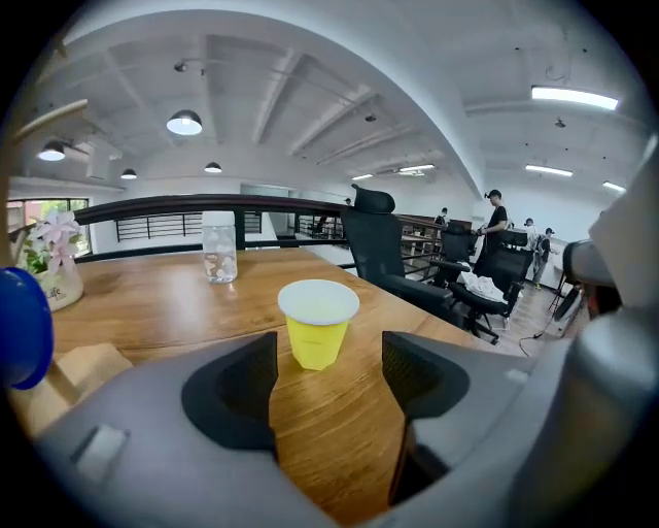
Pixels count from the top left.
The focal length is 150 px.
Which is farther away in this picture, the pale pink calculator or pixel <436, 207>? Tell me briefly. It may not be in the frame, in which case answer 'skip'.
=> skip
